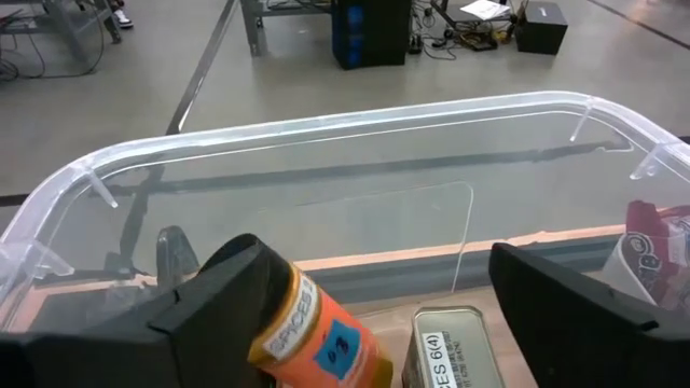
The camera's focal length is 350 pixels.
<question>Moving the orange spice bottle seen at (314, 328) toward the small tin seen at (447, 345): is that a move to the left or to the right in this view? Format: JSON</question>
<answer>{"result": "right"}</answer>
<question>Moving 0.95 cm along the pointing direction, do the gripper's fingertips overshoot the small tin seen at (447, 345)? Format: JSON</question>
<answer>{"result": false}</answer>
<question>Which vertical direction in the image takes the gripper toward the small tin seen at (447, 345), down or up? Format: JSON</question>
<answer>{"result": "down"}</answer>
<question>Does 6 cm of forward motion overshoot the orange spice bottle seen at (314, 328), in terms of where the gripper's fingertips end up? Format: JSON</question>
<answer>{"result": true}</answer>
